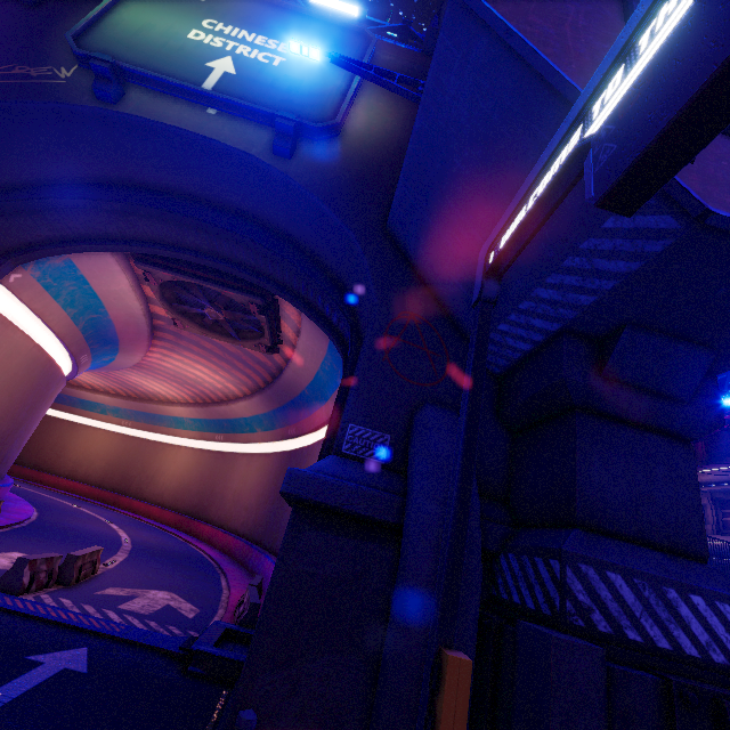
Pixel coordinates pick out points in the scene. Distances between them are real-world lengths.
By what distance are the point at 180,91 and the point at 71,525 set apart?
943 inches

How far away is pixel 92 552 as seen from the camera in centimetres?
1241

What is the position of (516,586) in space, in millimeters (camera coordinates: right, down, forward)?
(2355, 3457, 5688)

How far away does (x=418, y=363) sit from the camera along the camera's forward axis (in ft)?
27.6

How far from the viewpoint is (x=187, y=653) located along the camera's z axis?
8.28 m

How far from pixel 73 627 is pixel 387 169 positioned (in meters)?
14.0

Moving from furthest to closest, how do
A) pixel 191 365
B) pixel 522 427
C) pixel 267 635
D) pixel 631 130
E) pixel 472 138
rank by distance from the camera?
pixel 191 365 > pixel 522 427 > pixel 472 138 > pixel 267 635 > pixel 631 130

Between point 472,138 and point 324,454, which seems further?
point 324,454

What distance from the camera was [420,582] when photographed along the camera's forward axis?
5113 mm

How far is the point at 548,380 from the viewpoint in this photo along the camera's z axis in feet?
21.3

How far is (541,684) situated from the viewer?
154 inches

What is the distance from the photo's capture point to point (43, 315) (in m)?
16.1

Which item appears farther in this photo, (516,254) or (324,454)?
(324,454)

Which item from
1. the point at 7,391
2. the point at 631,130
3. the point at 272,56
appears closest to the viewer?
the point at 631,130

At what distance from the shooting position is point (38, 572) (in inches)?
389

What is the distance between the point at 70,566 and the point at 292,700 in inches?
386

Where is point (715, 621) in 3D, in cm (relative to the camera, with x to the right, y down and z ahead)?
(470, 343, 489)

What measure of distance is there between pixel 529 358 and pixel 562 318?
4.29 ft

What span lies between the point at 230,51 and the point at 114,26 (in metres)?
3.26

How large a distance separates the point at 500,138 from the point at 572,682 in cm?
721

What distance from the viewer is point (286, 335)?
757 inches

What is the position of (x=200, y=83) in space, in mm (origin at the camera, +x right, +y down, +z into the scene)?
(-4554, -7769, 10086)
